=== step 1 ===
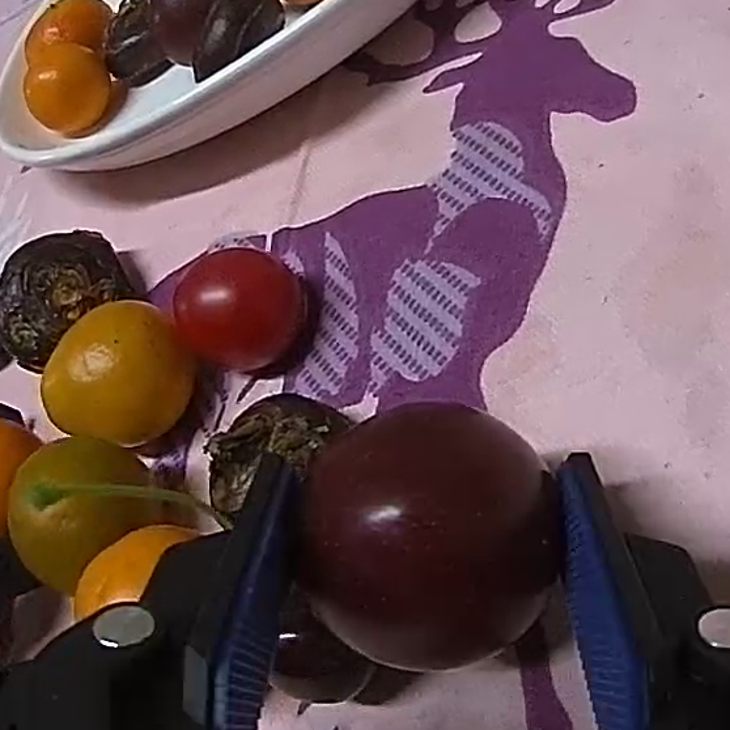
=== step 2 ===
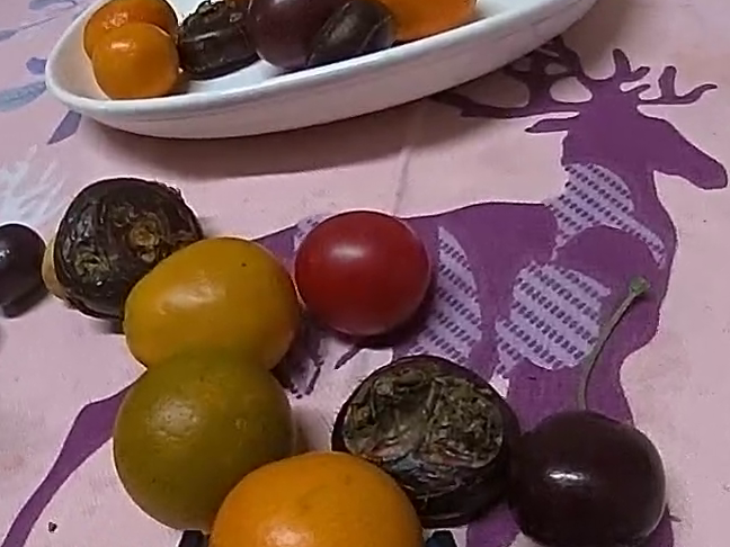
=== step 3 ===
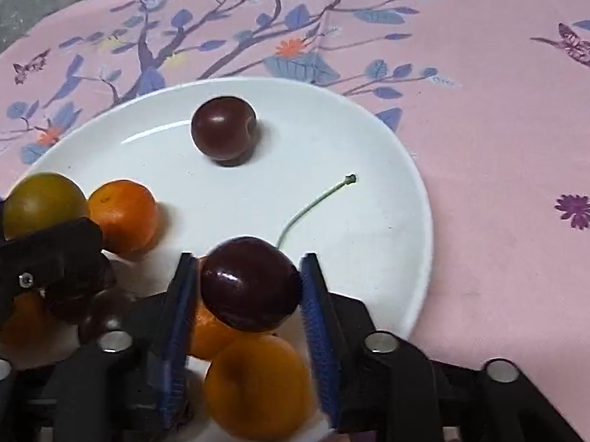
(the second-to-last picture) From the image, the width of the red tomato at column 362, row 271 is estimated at 3 cm.
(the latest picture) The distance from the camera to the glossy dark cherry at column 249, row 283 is 10 cm.
